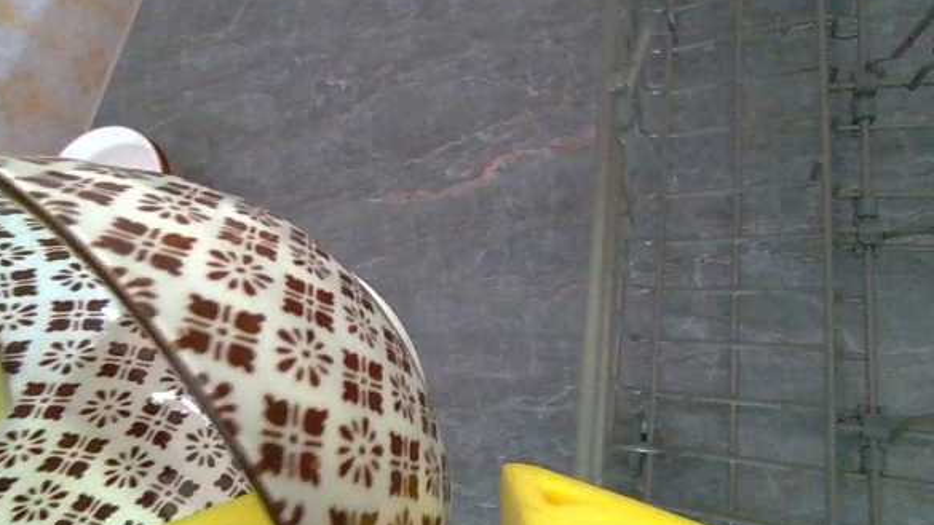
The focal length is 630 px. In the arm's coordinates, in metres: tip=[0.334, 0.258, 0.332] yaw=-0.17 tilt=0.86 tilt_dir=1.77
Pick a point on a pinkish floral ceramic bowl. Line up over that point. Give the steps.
Pinkish floral ceramic bowl: at (193, 359)
Spot straight below the gripper: (432, 494)
Offset right in the picture ≈ -0.001 m
Offset up in the picture ≈ 0.013 m
Picture right, in the arm's axes = (cos(yaw), sin(yaw)) = (cos(-0.17), sin(-0.17)) = (0.986, -0.169)
Picture up, in the arm's axes = (-sin(yaw), cos(yaw)) = (0.169, 0.986)
Move = offset right · picture right + offset up · picture up = -0.001 · (0.986, -0.169) + 0.013 · (0.169, 0.986) = (0.001, 0.013) m
New position = tip + move = (0.334, 0.258) + (0.001, 0.013) = (0.335, 0.271) m
Length of the move = √(0.001² + 0.013²) = 0.013 m
Lined up before moving (within 0.02 m)? 0.013 < 0.02, so yes
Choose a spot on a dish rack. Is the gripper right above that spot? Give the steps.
Dish rack: at (759, 388)
Spot straight below the gripper: (432, 494)
Offset right in the picture ≈ 0.072 m
Offset up in the picture ≈ 0.048 m
Picture right, in the arm's axes = (cos(yaw), sin(yaw)) = (cos(-0.17), sin(-0.17)) = (0.986, -0.169)
Picture up, in the arm's axes = (-sin(yaw), cos(yaw)) = (0.169, 0.986)
Move = offset right · picture right + offset up · picture up = 0.072 · (0.986, -0.169) + 0.048 · (0.169, 0.986) = (0.079, 0.035) m
New position = tip + move = (0.334, 0.258) + (0.079, 0.035) = (0.413, 0.293) m
Length of the move = √(0.079² + 0.035²) = 0.086 m
Lined up (within 0.02 m)? 0.086 ≥ 0.02, so no
